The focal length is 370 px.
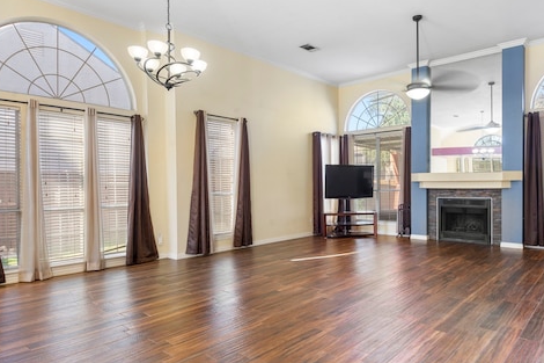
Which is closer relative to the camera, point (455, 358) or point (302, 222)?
point (455, 358)

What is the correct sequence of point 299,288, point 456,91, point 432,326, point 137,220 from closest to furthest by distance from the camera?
point 432,326 → point 299,288 → point 137,220 → point 456,91

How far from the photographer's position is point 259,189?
7151 mm

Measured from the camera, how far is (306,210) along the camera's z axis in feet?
26.7

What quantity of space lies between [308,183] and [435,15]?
4.22 m

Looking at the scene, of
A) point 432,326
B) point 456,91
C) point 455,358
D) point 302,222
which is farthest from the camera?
point 302,222

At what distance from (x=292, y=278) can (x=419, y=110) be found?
466 centimetres

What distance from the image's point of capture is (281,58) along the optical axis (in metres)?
7.11

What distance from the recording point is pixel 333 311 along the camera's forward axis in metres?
3.33

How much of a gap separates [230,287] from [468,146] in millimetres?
5156

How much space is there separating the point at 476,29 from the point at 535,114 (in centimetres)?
179

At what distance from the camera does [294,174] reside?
787 cm

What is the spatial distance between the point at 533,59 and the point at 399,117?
262cm

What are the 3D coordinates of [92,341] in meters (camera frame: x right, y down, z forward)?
(-1.33, 1.18, 2.89)

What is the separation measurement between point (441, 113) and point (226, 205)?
4526mm

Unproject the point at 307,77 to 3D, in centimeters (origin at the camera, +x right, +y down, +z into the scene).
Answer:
(81, -233, 811)

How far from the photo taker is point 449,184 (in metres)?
6.79

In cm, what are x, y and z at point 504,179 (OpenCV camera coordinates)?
(402, -4, 608)

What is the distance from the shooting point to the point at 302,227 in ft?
26.4

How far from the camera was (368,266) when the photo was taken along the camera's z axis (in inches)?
198

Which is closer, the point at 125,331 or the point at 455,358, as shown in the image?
the point at 455,358

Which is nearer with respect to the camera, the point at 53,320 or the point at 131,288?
the point at 53,320

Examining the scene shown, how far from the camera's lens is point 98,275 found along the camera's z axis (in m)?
4.94
